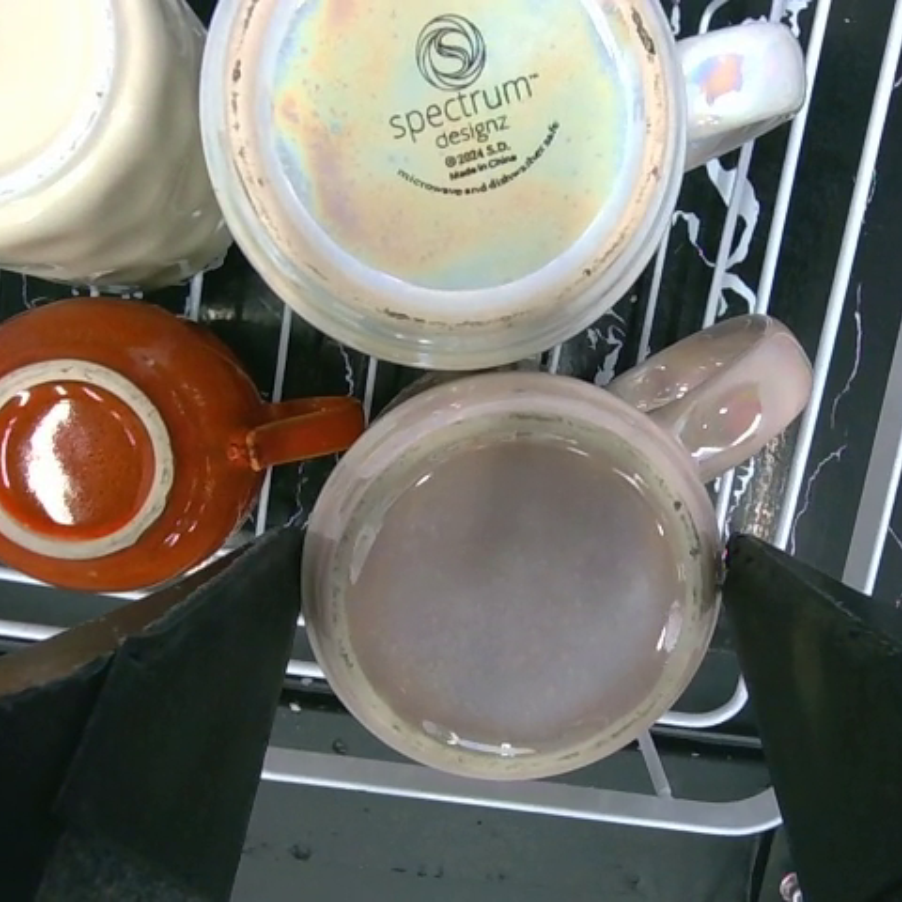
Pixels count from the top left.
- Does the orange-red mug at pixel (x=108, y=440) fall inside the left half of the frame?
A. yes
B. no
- A
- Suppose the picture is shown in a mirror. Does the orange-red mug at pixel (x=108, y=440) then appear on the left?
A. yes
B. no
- B
